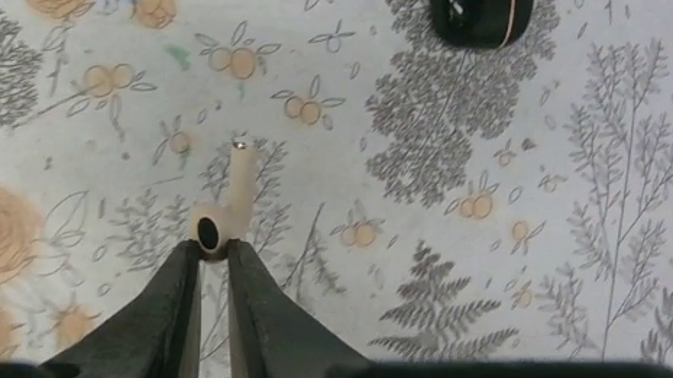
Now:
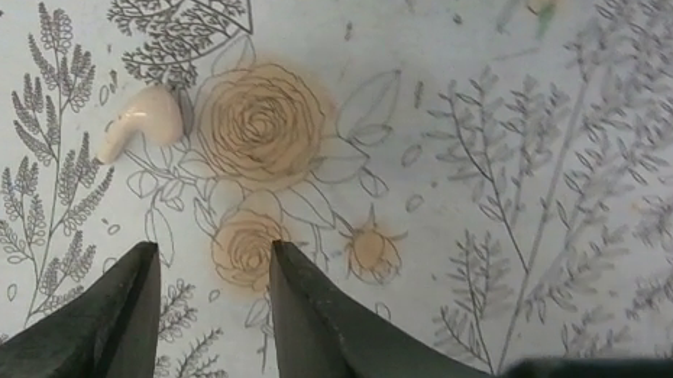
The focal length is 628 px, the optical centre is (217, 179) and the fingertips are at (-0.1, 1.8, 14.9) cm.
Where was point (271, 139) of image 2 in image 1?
out of view
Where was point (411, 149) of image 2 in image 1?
[99, 249]
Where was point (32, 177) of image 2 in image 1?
out of view
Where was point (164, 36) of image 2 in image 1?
out of view
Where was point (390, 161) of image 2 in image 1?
[84, 258]
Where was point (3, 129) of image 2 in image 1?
out of view
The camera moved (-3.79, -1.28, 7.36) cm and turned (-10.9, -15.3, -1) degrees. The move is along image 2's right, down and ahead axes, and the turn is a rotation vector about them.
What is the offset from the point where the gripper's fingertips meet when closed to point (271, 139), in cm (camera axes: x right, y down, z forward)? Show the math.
Same point in image 1: out of view, so can't triangulate
Depth by eye ≈ 19.6 cm
Right of the camera = (x - centre x) × depth / focal length = (271 - 217) × 19.6 / 628 = 1.7 cm
Down from the camera = (y - centre y) × depth / focal length = (139 - 179) × 19.6 / 628 = -1.2 cm
Offset = (right, down, depth) - fingertips = (1.7, -1.2, 19.6) - (-0.1, 1.8, 14.9) = (1.8, -3.0, 4.7) cm
Would the fingertips close on that exact spot? no
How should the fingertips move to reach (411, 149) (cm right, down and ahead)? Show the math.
Same point in image 1: (99, 249)
Lens distortion: small
Without the rotation = (99, 249) rotated by (10.9, 15.3, 1) degrees = (269, 128)
Shift in x = 269 - 411 = -142 px
Pixels from centre = 269 - 217 = 52 px
Depth = (focal length × move right - pixels from centre × move ahead) / shift = (628 × (-3.79) - 52 × 7.36) / (-142) = (-2380.12 - 382.72) / (-142) = -2762.84 / (-142) = 19.5 cm
Right of the camera = (x - centre x) × depth / focal length = (411 - 217) × 19.5 / 628 = 6.0 cm
Down from the camera = (y - centre y) × depth / focal length = (149 - 179) × 19.5 / 628 = -0.9 cm
Offset = (right, down, depth) - fingertips = (6.0, -0.9, 19.5) - (-0.1, 1.8, 14.9) = (6.1, -2.7, 4.6) cm
Would the fingertips close on that exact spot? no
